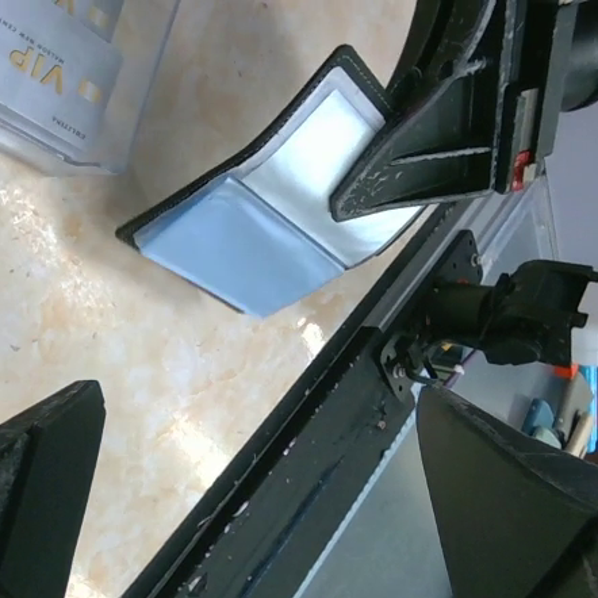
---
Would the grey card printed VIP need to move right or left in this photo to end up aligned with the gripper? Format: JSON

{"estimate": "right"}

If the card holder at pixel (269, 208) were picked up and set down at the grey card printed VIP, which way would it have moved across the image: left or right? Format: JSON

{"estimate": "left"}

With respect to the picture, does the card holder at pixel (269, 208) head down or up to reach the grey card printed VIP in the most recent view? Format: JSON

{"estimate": "up"}

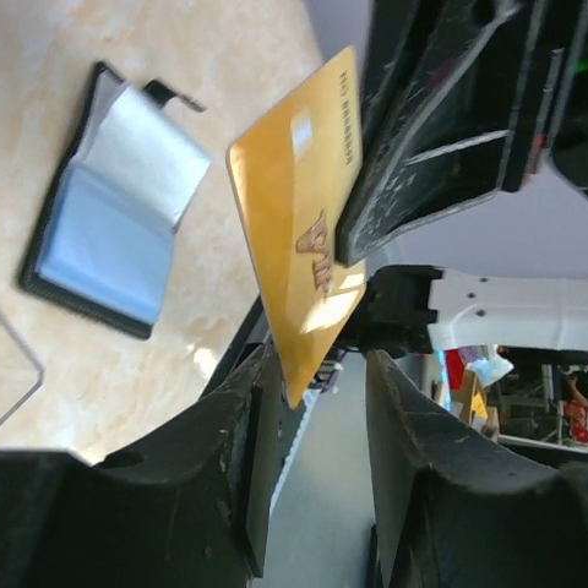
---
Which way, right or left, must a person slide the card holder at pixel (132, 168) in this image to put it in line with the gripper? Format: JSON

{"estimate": "right"}

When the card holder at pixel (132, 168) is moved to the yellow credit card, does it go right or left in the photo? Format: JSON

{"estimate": "right"}

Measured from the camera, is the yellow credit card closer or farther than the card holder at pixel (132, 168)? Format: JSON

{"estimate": "closer"}

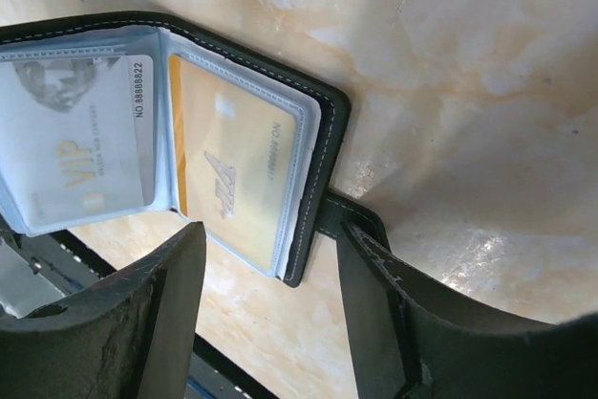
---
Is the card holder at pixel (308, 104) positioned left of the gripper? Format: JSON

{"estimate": false}

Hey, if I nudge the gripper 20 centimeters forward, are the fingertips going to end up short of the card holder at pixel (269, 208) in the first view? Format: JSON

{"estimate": false}

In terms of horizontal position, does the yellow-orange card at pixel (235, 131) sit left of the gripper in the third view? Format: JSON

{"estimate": true}

